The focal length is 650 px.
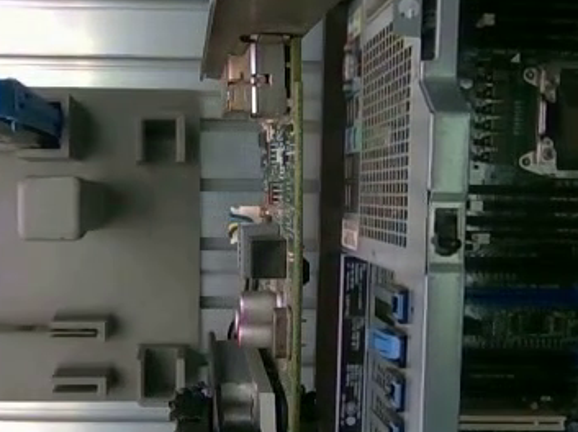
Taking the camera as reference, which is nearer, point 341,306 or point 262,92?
point 262,92

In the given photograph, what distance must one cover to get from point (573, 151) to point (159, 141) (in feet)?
0.879

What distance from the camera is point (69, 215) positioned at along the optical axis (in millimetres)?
277

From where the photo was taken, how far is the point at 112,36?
0.416 m

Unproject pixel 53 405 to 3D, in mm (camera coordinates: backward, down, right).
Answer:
(-421, 129, -160)

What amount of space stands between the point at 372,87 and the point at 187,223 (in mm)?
149

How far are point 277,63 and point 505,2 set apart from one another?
346 millimetres

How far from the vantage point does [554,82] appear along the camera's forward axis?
436mm

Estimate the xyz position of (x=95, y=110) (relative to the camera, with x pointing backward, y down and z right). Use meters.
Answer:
(-0.413, -0.070, -0.127)

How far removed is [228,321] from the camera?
1.427 feet

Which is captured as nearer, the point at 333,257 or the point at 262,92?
the point at 262,92

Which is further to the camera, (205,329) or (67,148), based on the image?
(205,329)

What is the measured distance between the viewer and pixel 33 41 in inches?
16.13

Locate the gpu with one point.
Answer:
(287, 202)

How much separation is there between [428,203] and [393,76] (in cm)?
8.0

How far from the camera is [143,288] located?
42.1cm

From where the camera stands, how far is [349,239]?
16.09 inches

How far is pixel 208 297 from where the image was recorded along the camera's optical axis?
433mm
